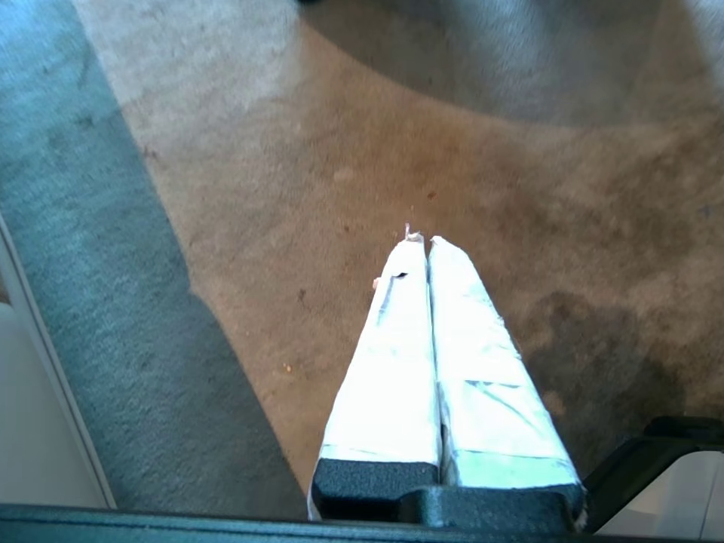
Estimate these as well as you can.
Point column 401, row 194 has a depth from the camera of 660 millimetres.
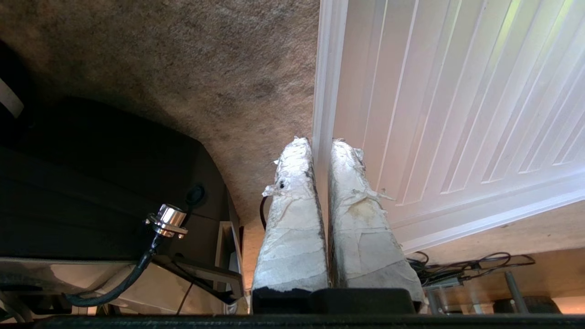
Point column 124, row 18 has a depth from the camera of 311 millimetres.
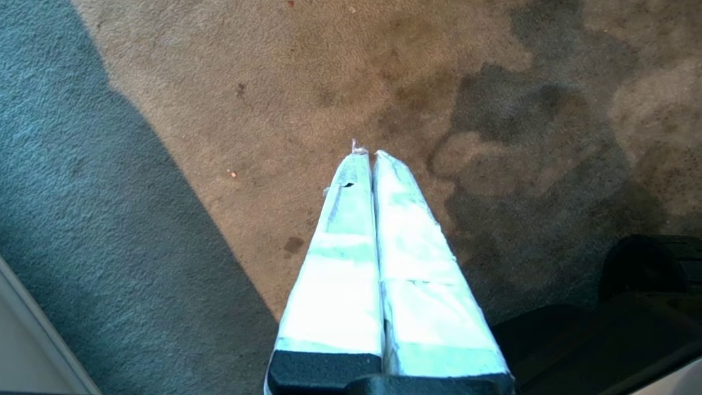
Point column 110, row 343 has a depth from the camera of 549 millimetres.
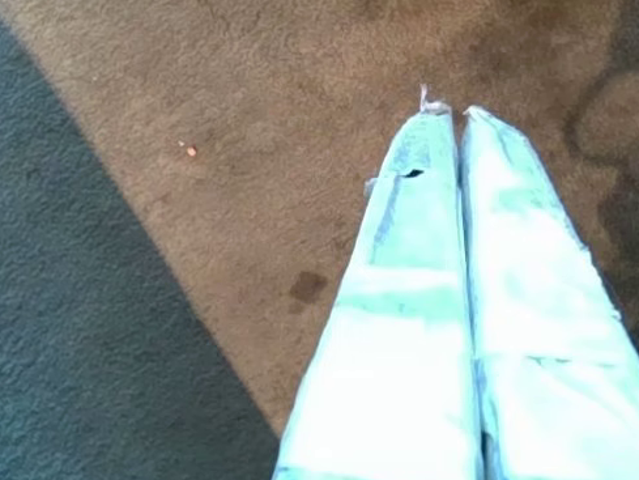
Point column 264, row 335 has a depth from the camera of 539 millimetres.
